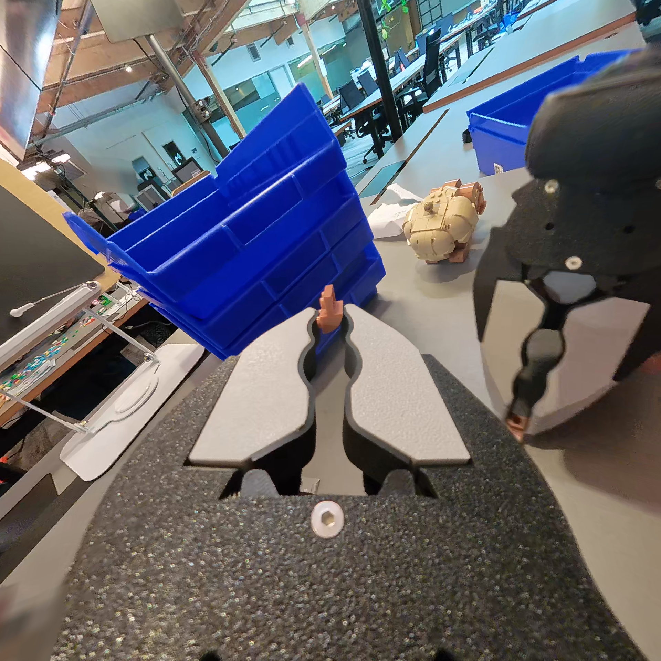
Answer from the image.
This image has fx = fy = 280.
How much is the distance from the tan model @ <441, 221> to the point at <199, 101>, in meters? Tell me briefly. Around 0.649 metres.
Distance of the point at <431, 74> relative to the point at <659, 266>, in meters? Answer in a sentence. The distance is about 4.634 metres.
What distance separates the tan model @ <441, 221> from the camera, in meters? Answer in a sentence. It's about 0.296 metres away.
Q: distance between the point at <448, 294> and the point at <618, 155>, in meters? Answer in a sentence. They're about 0.241 metres apart.
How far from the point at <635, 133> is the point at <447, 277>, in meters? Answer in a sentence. The distance is about 0.266 metres.
